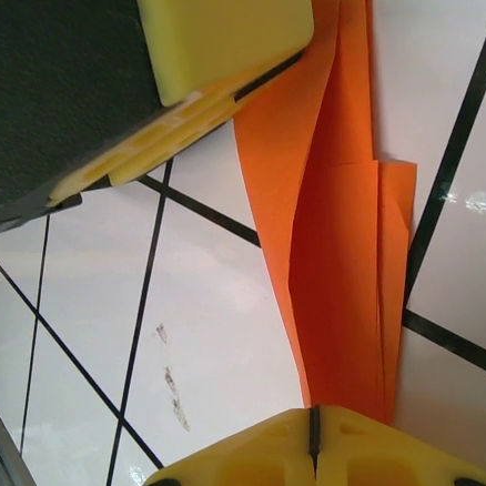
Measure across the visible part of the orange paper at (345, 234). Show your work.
Real size ≈ 8.7 cm
Endpoints: (300, 61), (392, 412)
Size in the image = √((392 - 300)² + (412 - 61)²) = 363 px
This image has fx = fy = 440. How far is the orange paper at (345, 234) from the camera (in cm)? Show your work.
Distance from the camera = focal length · real size / size in the image = 440 · 8.7 / 363 = 10.5 cm
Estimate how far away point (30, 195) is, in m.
0.070
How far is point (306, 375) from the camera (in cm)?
10.9
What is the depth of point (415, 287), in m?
0.098
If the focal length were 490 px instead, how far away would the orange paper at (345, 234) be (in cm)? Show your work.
Distance from the camera = focal length · real size / size in the image = 490 · 8.7 / 363 = 11.7 cm
